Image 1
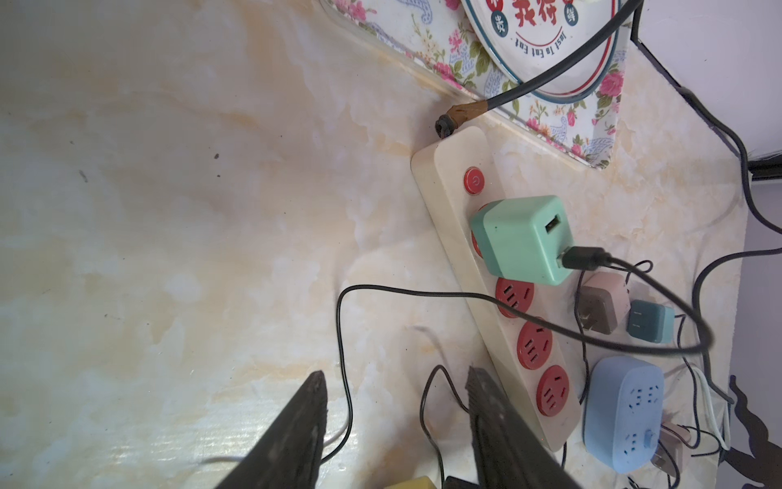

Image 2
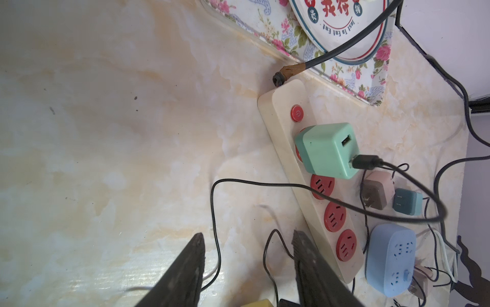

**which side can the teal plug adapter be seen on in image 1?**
right

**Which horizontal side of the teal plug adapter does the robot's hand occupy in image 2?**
left

